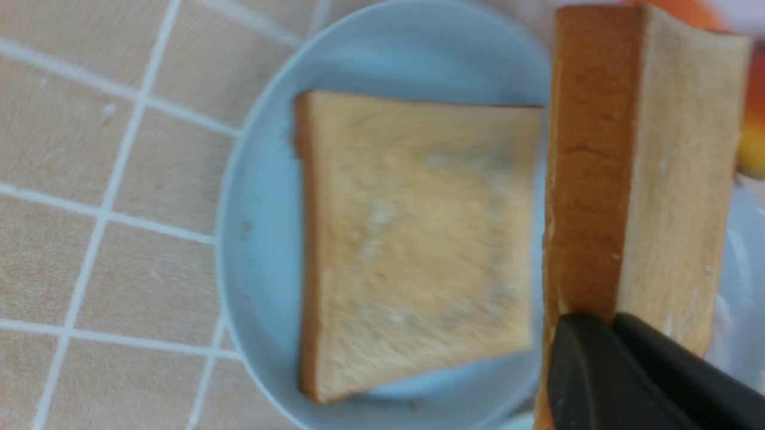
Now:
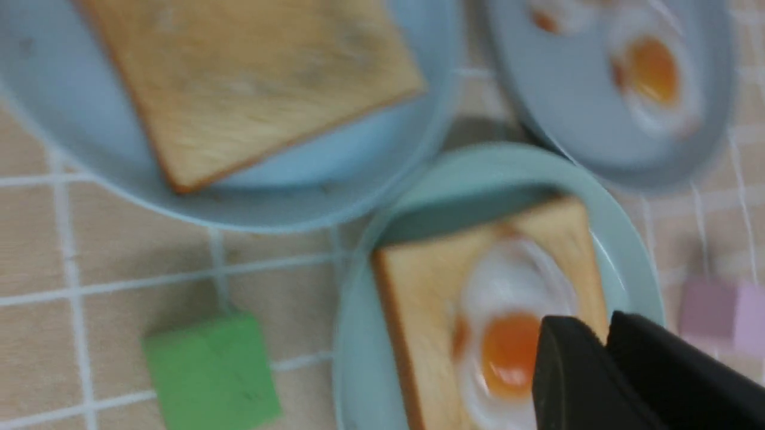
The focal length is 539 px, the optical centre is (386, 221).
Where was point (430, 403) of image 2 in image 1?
out of view
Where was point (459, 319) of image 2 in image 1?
out of view
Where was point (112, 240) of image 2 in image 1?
[232, 419]
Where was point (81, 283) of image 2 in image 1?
out of view
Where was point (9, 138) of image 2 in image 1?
[191, 305]
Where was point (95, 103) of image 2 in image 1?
[275, 293]
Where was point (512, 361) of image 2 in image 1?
out of view
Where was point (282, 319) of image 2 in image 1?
out of view
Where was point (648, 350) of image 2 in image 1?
on the gripper
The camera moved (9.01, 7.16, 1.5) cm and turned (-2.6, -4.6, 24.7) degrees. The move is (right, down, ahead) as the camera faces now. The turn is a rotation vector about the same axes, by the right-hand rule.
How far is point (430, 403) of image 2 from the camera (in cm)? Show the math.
Same point in image 1: out of view, so can't triangulate
Estimated depth: about 22.3 cm
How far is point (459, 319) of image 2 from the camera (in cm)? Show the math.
Same point in image 1: out of view, so can't triangulate
Estimated depth: about 23.2 cm
